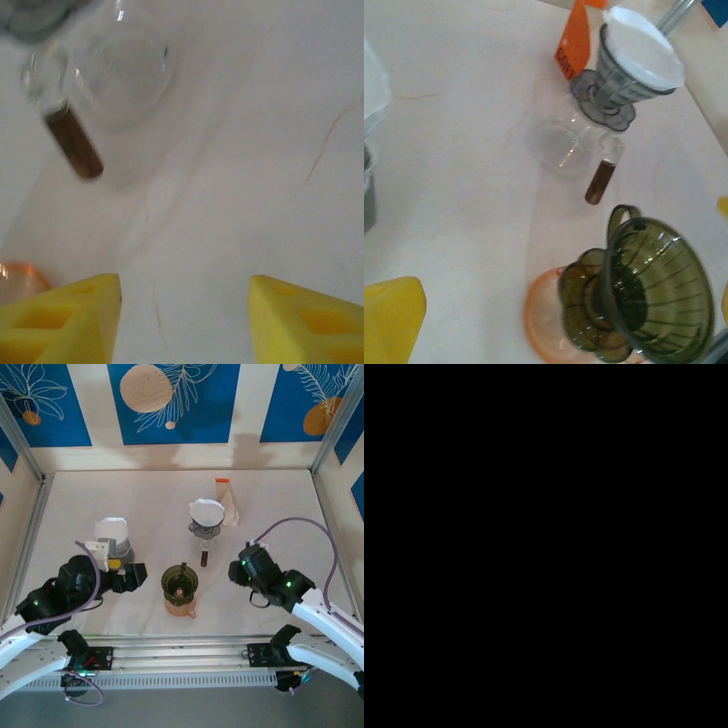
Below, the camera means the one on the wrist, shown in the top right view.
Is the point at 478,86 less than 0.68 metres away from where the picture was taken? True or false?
True
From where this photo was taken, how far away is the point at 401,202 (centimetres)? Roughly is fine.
Roughly 32 centimetres
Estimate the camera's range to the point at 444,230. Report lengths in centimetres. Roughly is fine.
Roughly 33 centimetres
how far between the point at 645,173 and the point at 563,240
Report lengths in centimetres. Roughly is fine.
Roughly 22 centimetres
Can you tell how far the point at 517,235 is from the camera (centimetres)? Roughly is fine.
Roughly 36 centimetres
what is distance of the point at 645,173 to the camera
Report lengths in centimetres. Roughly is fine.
Roughly 52 centimetres
